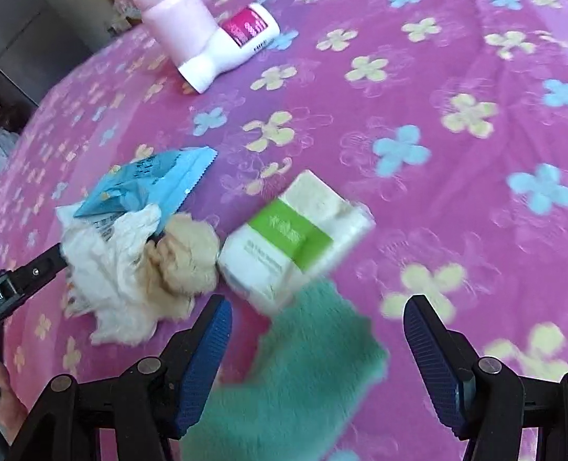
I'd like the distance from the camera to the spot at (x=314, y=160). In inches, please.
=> 8.6
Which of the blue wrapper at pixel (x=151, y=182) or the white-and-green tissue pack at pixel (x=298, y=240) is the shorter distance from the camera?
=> white-and-green tissue pack
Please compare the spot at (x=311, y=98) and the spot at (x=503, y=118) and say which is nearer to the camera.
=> spot at (x=503, y=118)
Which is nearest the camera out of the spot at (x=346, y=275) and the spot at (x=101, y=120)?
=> spot at (x=346, y=275)
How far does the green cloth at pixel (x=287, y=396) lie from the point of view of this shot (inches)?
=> 4.8
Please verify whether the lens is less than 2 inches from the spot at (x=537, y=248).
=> Nope.
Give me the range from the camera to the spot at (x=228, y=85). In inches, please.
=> 12.2
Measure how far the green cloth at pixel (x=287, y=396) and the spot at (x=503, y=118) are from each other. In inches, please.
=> 8.2
